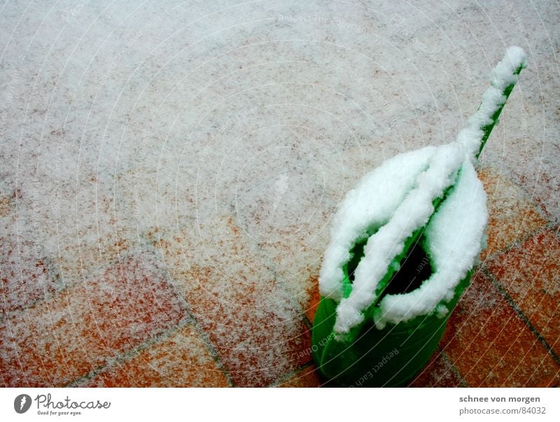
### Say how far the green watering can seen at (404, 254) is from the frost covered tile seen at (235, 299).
0.269m

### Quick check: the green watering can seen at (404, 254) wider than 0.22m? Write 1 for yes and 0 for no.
0

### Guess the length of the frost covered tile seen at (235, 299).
0.216m

